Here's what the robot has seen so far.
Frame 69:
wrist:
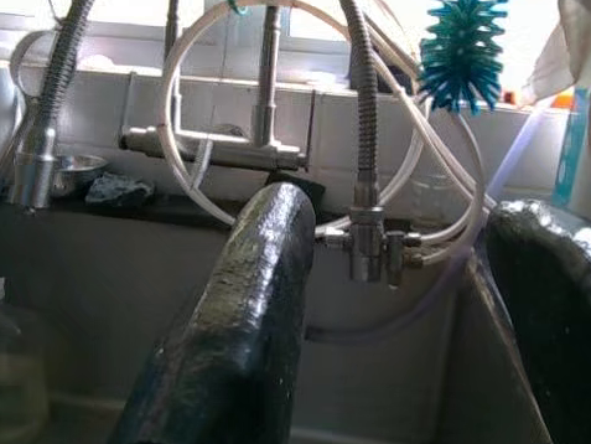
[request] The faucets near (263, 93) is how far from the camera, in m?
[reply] 0.460 m
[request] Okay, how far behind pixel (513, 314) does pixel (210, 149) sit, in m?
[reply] 0.391 m
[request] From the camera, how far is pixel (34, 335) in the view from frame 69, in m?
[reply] 0.506 m
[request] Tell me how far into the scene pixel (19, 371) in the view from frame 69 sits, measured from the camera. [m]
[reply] 0.505 m
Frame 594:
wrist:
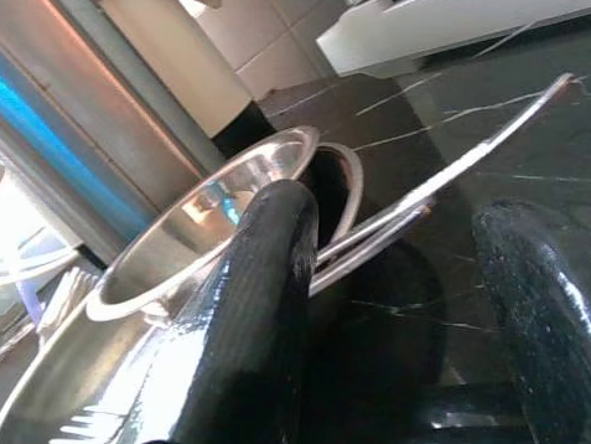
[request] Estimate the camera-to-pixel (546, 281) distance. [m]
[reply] 0.067 m
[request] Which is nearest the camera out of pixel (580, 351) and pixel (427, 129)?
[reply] pixel (580, 351)
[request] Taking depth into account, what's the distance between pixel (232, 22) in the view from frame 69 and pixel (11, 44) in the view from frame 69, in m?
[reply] 0.245 m
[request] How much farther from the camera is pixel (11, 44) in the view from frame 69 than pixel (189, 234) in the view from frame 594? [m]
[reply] 0.248 m
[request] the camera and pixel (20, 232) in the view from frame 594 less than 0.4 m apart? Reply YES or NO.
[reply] NO
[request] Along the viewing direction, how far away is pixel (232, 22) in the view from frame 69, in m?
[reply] 0.481 m
